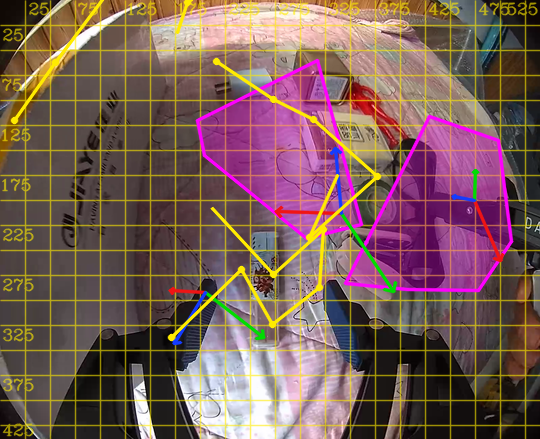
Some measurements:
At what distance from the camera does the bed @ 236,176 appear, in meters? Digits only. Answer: 0.159
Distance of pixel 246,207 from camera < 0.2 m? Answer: yes
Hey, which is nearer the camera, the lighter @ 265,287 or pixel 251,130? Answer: lighter @ 265,287
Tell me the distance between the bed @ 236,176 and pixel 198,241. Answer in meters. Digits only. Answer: 0.059
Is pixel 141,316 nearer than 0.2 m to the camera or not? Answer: yes
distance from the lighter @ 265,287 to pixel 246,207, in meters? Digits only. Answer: 0.060
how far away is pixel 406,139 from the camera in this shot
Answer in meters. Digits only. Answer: 0.163
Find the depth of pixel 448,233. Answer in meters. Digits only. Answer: 0.163
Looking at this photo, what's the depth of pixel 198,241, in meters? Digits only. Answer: 0.145
